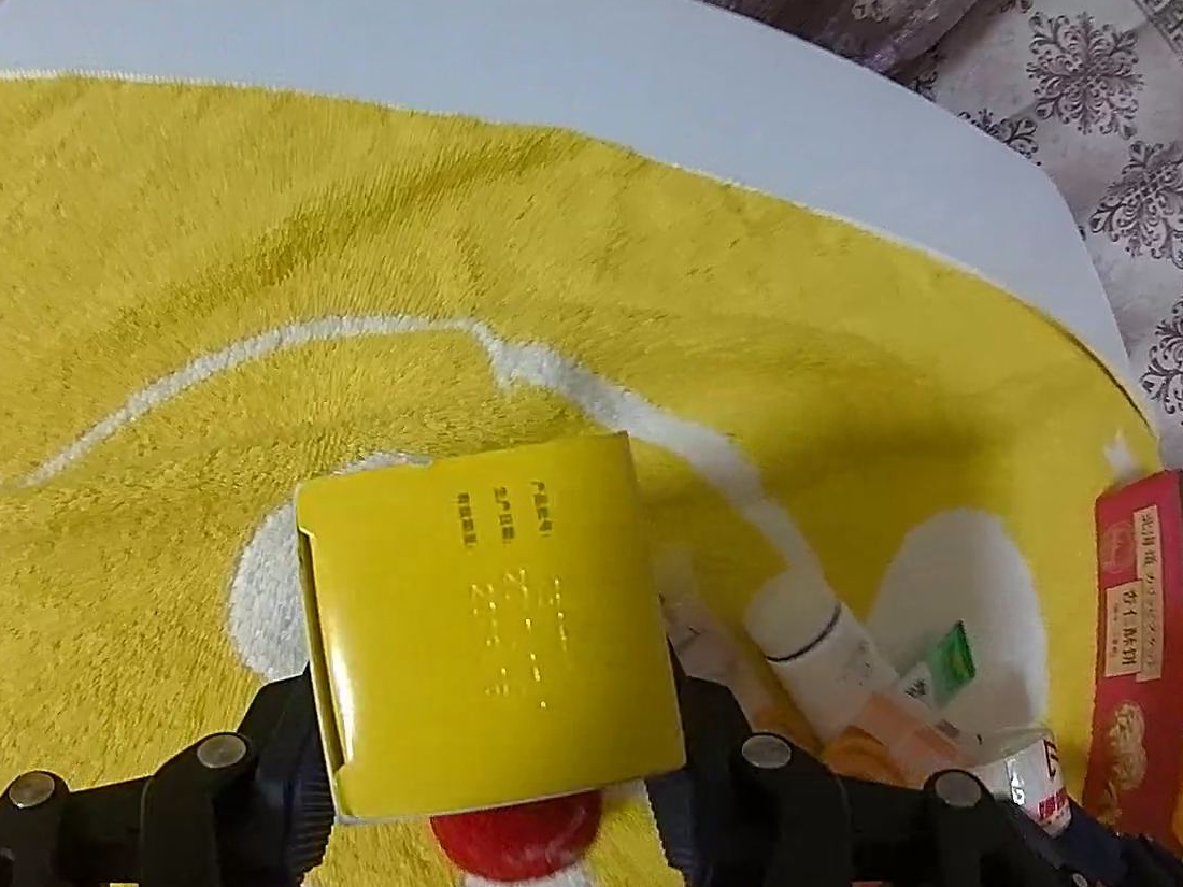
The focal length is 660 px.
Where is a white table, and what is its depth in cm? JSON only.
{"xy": [485, 41], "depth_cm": 26.1}
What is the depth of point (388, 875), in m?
0.148
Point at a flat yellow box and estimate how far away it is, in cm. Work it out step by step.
Location: (490, 620)
Edge pixels: (311, 660), (659, 601)
Apparent size = √((659 − 311)² + (660 − 601)²) = 353 px
Actual size ≈ 4.6 cm
Distance from the camera = focal length × actual size ÷ apparent size = 660 × 4.6 ÷ 353 = 8.6 cm
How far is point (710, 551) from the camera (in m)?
0.196
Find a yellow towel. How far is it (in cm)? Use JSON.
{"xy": [161, 365], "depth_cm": 17.8}
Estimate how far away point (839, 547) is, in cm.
21.0
